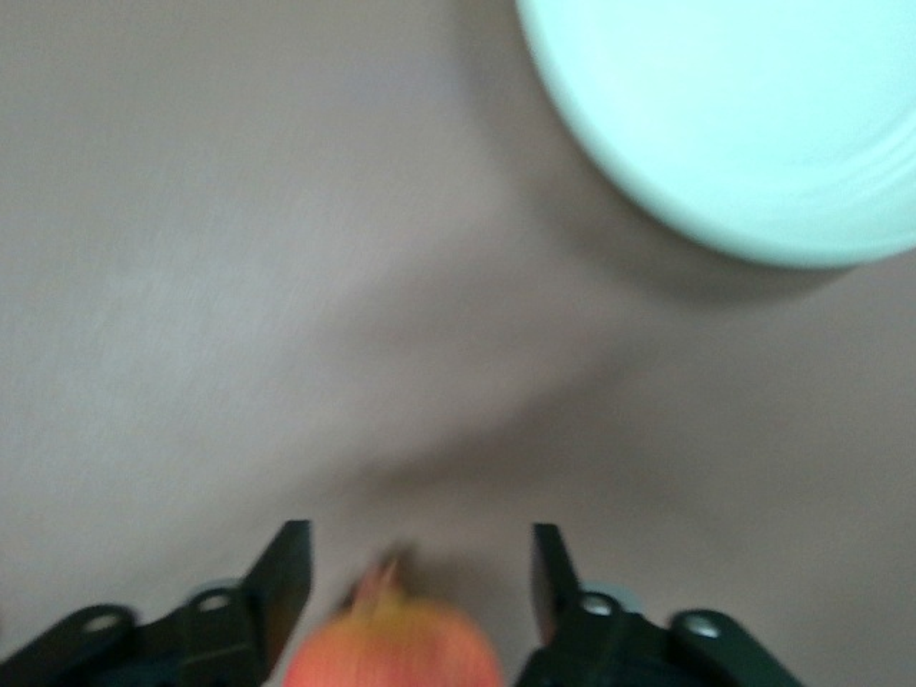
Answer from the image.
For alignment with the green plate @ [744, 129], would you move the gripper left or right?
Right
Identify whether the end effector should move up or down in the wrist image to point at the apple @ [391, 647].
Down
How big is the sideways gap from the hand to the apple @ [391, 647], and which way?
9mm left
